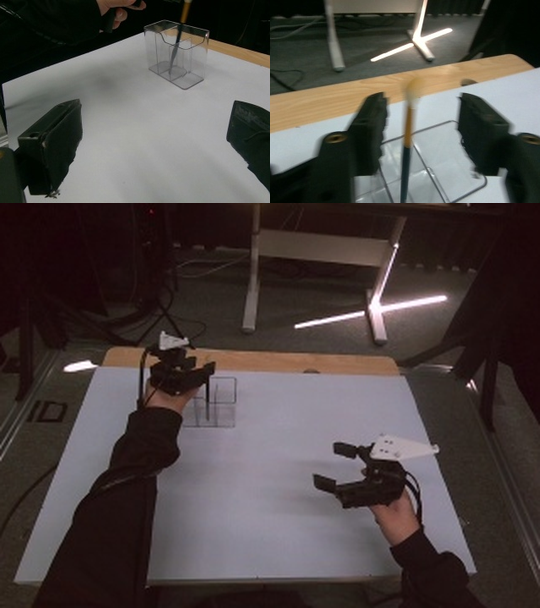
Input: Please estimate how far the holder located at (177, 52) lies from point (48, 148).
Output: 30.2 centimetres
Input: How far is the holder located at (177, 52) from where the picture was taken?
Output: 32.8 centimetres
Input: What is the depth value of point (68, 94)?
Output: 41.1 centimetres
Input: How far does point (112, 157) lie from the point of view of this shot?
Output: 26.6 centimetres
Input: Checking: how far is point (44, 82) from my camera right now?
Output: 47.2 centimetres
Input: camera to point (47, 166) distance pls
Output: 6.5 centimetres
